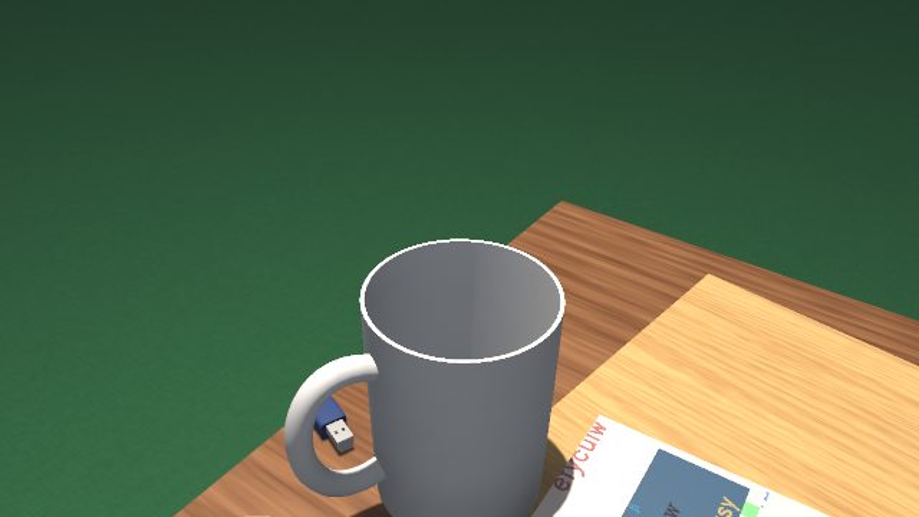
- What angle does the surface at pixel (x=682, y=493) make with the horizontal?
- 0°
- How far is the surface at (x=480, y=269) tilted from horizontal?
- 90°
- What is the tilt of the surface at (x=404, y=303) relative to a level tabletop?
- 90°
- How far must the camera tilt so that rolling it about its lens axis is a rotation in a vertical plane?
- 34°
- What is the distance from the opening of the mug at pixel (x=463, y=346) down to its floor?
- 0.092 m
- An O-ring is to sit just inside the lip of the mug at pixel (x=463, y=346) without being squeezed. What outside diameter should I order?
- 0.071 m
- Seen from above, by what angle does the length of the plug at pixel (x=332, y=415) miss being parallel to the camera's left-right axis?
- 56°
